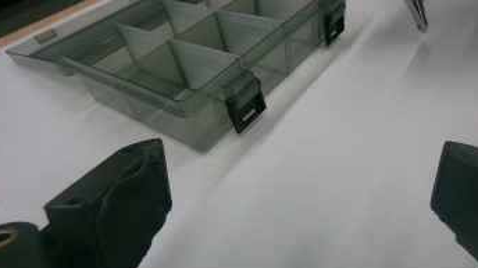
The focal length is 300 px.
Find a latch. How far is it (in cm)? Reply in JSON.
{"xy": [243, 93], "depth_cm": 17.9}
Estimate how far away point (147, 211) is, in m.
0.081
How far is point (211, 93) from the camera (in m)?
0.167
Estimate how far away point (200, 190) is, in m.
0.170
